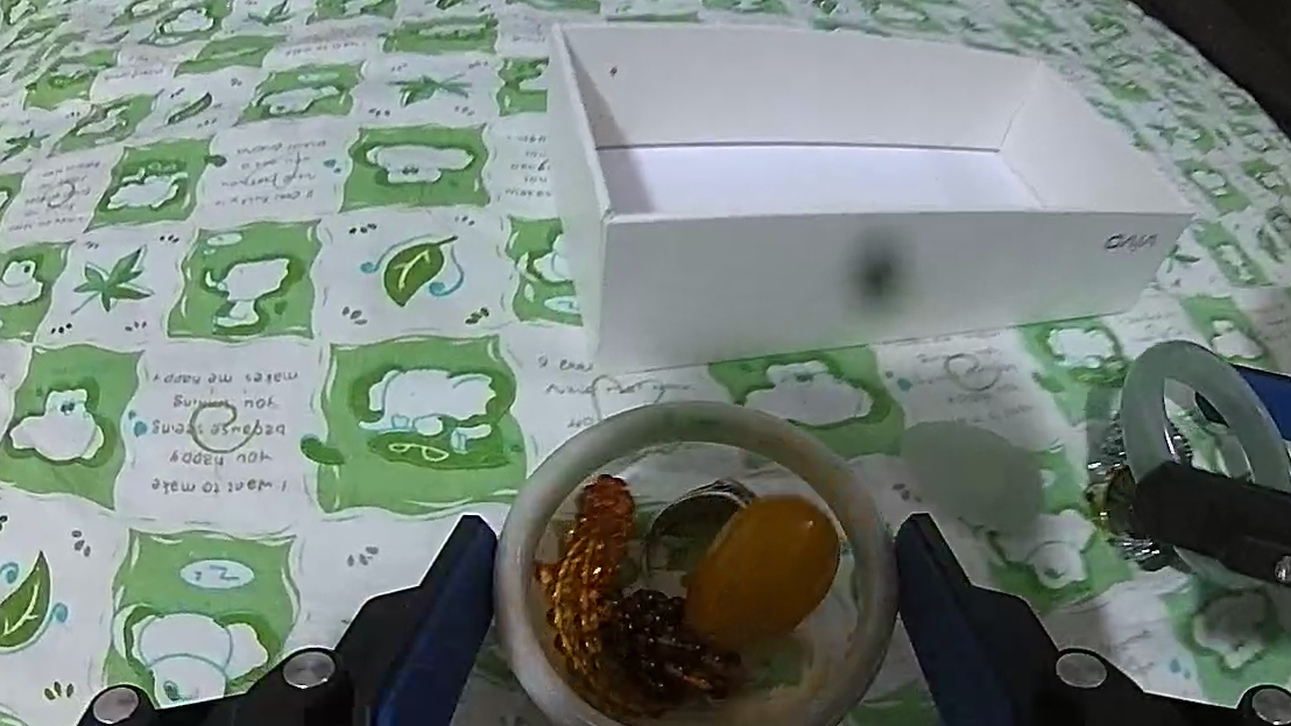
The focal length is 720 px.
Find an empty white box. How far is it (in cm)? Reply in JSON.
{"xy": [753, 273], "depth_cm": 15.4}
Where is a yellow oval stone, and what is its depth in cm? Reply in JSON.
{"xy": [764, 566], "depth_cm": 11.5}
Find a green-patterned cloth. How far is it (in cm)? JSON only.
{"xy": [230, 273], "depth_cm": 16.2}
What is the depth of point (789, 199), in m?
0.225
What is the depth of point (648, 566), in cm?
13.0
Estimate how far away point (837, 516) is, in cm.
12.3
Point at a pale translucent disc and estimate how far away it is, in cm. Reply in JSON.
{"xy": [969, 472], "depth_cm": 16.4}
